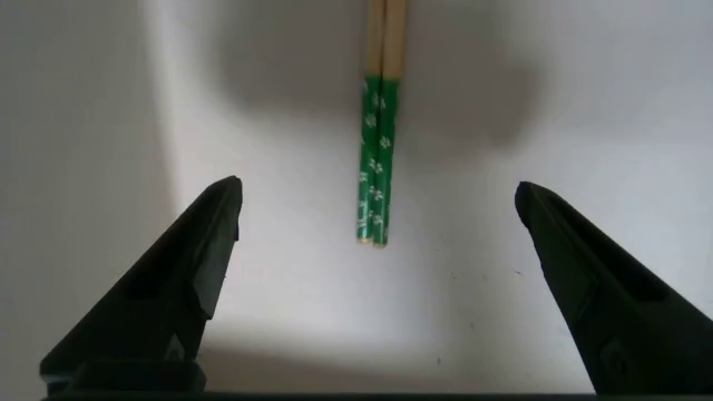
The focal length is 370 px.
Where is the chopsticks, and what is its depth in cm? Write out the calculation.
Pixel: (379, 145)
Edges: (361, 121), (396, 123)
Apparent size = √((396 − 361)² + (123 − 121)²) = 35 px
True size ≈ 1.4 cm
Distance from the camera = focal length × true size ÷ apparent size = 370 × 1.4 ÷ 35 = 14.8 cm
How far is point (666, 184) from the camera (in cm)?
14.9
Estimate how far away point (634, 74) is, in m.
0.133
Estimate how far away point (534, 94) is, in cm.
14.1
